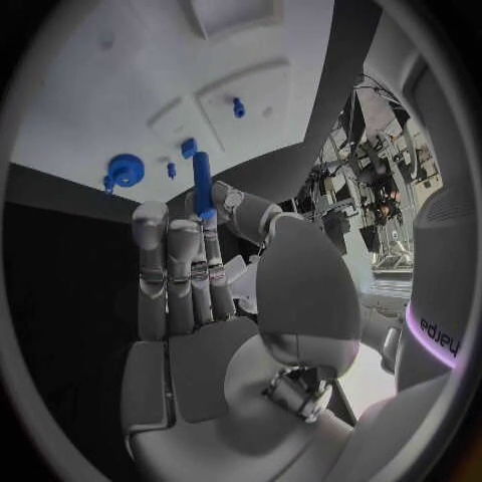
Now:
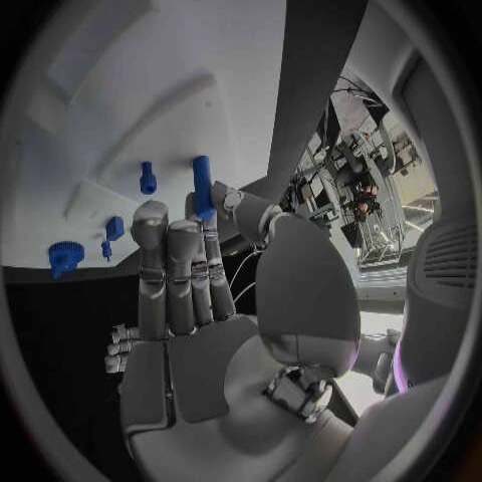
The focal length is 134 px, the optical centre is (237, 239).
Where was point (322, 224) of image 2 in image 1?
[341, 219]
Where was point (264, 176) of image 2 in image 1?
[301, 141]
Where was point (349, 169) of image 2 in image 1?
[373, 169]
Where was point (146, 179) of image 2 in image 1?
[240, 106]
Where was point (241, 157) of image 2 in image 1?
[290, 118]
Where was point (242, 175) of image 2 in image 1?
[287, 135]
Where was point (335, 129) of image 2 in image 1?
[360, 126]
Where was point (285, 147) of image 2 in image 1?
[320, 120]
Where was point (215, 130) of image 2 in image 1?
[282, 92]
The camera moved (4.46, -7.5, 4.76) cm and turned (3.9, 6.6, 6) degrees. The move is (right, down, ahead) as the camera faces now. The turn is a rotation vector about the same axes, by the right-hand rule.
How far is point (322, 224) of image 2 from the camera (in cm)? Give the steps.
Match in image 1: (341, 219)
Lens distortion: too large to triangulate
Depth by eye ≈ 131.0 cm
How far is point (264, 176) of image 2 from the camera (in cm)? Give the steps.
Match in image 1: (301, 141)
Lens distortion: too large to triangulate
Depth by eye ≈ 21.7 cm
